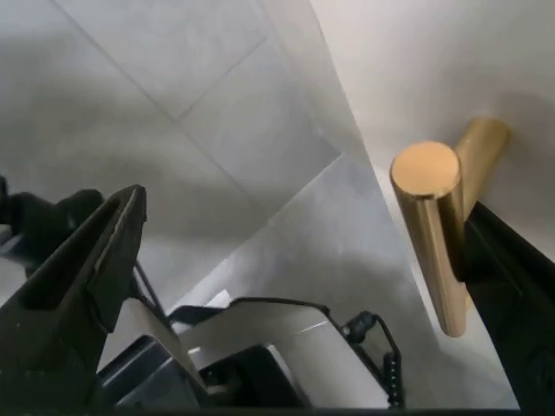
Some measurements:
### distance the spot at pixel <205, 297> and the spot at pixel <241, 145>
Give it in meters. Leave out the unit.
0.422

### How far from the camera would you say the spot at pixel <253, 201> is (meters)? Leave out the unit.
0.857

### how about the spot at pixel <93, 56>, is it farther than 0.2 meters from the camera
yes

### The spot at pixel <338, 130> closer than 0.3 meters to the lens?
no

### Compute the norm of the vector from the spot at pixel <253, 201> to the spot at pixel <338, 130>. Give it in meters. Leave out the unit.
0.242

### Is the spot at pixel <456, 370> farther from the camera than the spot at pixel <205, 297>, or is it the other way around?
spot at pixel <205, 297>

